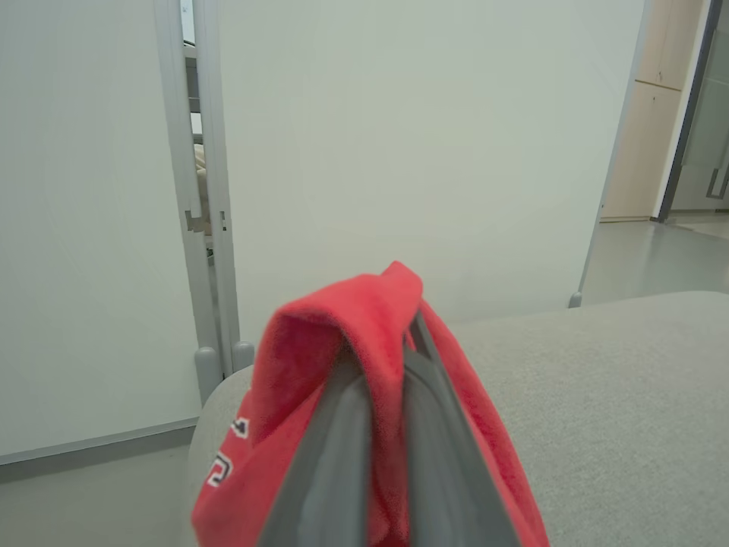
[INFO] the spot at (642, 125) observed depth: 295 cm
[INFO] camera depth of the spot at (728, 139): 331 cm
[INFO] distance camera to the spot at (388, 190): 76 cm
